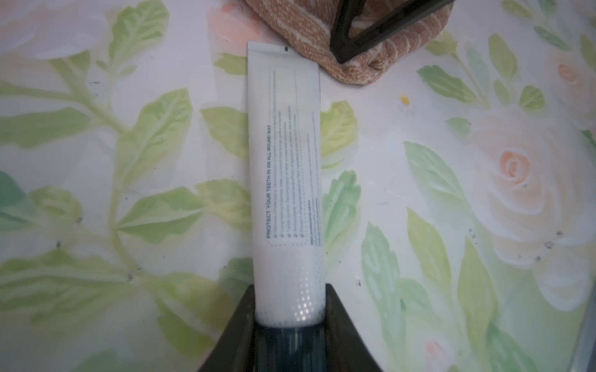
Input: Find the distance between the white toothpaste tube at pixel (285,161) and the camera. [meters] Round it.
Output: 0.11
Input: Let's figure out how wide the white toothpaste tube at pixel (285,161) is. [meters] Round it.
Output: 0.04
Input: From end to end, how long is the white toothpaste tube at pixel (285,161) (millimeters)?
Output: 147
